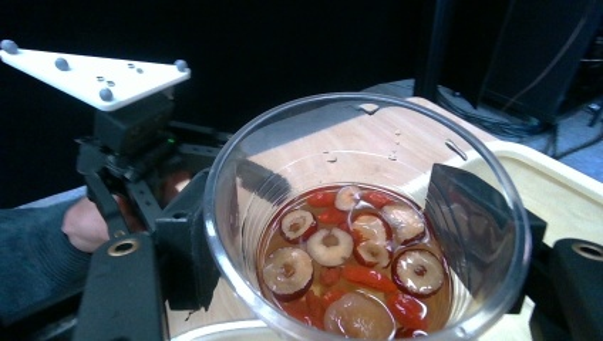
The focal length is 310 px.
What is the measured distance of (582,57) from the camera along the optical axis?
45.71 inches

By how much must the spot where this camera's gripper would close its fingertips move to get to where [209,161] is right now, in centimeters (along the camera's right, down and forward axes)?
(-7.5, -1.3, 11.1)

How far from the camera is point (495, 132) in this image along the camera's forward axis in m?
1.466

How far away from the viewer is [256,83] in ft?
4.181

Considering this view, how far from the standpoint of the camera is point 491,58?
1.280 meters

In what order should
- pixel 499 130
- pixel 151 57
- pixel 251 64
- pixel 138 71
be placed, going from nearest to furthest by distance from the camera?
pixel 138 71 < pixel 151 57 < pixel 251 64 < pixel 499 130

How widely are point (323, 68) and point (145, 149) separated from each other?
125.5 centimetres

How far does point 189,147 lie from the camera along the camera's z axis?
227 mm

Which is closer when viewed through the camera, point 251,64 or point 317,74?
point 251,64

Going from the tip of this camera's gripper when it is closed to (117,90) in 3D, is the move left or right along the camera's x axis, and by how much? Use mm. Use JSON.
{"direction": "left", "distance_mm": 110}

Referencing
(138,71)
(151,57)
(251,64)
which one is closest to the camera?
(138,71)

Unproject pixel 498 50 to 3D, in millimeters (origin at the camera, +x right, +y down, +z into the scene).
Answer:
(810, -492, 1258)

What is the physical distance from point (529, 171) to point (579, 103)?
161.7 cm

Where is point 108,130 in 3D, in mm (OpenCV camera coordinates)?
(-114, -24, 182)

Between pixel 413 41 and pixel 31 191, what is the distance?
171.6cm

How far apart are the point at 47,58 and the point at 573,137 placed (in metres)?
1.862

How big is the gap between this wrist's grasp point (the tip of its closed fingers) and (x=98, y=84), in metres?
0.140

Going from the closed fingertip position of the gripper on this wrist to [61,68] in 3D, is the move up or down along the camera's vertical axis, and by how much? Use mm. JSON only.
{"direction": "up", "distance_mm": 61}

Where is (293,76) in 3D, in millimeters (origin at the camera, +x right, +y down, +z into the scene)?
(-31, -404, 1326)

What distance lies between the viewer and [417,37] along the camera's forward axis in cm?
147.3

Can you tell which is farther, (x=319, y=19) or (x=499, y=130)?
(x=499, y=130)

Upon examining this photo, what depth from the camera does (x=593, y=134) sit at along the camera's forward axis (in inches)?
55.33

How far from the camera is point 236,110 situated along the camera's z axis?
1.303 meters

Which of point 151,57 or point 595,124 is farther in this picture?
point 595,124

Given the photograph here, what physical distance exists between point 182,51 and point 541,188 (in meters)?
1.121

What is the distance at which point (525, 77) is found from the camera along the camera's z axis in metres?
1.264

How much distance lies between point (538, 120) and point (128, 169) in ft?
5.598
